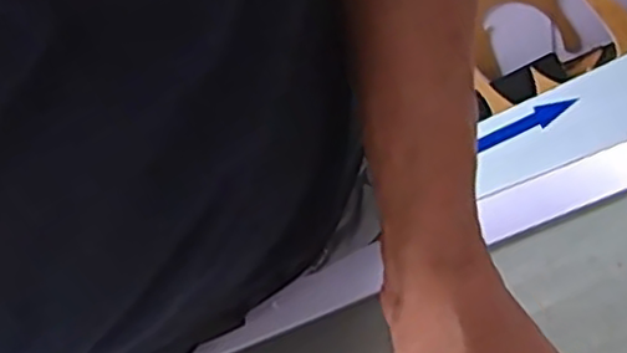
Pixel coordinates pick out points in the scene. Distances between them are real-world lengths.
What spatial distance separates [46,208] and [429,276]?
0.448 feet

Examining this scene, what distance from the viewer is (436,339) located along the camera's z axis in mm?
306

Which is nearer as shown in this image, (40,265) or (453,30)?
(40,265)

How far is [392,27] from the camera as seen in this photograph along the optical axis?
32.9 centimetres

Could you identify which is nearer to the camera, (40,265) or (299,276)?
(40,265)

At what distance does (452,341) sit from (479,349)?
1.1 cm

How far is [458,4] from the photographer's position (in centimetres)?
32.1

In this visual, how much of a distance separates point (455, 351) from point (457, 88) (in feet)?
0.341

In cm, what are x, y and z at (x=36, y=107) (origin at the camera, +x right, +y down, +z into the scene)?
(-7.7, -1.9, 24.5)

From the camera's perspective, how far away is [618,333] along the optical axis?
1.416ft

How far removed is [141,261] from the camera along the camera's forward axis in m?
0.282

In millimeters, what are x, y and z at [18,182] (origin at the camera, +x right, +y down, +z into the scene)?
(-86, 2, 254)

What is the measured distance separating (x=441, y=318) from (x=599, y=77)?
3.524 ft

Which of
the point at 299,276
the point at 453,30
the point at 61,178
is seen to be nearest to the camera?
the point at 61,178

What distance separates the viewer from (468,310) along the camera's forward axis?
0.304 metres

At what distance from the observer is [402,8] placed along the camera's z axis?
326mm

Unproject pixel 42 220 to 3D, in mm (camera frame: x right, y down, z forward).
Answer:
(-81, 14, 262)

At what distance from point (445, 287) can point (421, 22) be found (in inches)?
4.19

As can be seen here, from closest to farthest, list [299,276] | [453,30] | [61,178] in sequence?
[61,178]
[453,30]
[299,276]

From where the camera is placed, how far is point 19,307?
0.278 metres

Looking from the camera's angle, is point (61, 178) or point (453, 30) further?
point (453, 30)

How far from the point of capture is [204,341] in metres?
0.425

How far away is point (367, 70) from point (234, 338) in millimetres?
178
